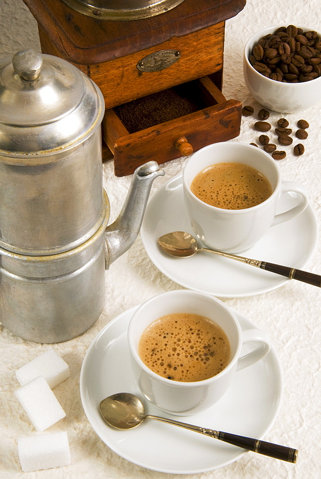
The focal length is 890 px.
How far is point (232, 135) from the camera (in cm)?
69.7
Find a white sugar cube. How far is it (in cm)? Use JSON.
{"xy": [40, 403], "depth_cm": 51.9}
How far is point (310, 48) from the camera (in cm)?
71.0
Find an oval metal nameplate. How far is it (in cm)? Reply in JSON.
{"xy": [158, 60], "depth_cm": 65.3}
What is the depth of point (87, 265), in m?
0.53
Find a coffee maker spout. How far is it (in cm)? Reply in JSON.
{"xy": [131, 212], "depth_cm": 54.1}
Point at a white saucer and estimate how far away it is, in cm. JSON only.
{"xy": [167, 439], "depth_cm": 50.2}
